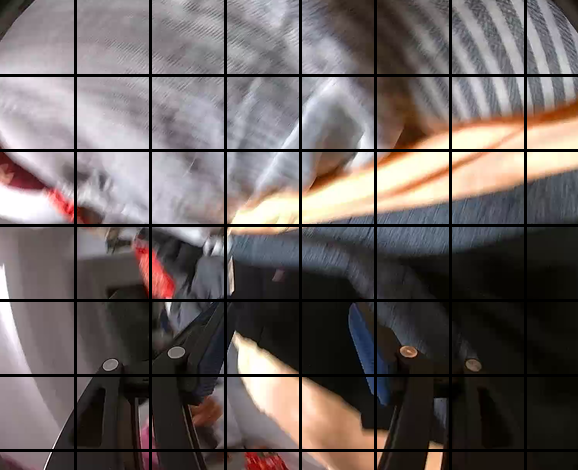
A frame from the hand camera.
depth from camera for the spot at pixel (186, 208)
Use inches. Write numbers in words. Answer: fourteen inches
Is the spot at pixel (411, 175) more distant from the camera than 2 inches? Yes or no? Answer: yes
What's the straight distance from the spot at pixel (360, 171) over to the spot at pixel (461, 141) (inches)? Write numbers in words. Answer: three inches
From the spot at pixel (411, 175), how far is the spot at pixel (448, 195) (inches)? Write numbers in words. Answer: one inch
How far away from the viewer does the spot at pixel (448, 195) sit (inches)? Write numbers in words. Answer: five inches
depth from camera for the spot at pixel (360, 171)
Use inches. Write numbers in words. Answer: seven inches
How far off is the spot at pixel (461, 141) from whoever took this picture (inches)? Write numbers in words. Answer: four inches
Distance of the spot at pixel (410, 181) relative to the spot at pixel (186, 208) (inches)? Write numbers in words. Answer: twelve inches
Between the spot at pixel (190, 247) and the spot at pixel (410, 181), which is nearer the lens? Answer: the spot at pixel (410, 181)
